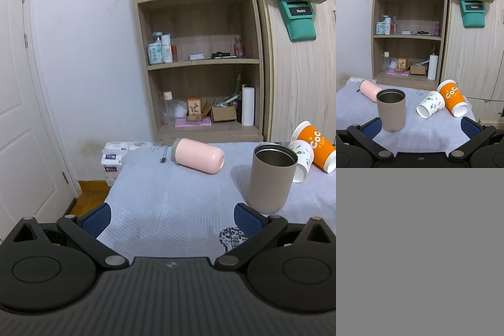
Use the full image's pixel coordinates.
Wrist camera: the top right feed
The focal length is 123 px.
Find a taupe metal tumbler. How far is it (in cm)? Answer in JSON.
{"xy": [391, 109], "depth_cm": 28.2}
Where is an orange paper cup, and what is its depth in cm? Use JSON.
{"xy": [453, 98], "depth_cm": 40.8}
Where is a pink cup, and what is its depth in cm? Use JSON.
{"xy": [370, 89], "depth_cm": 42.9}
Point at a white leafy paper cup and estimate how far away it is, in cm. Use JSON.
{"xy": [430, 107], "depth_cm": 37.2}
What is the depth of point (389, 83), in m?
0.849
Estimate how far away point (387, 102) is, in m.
0.329
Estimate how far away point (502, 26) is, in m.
0.559
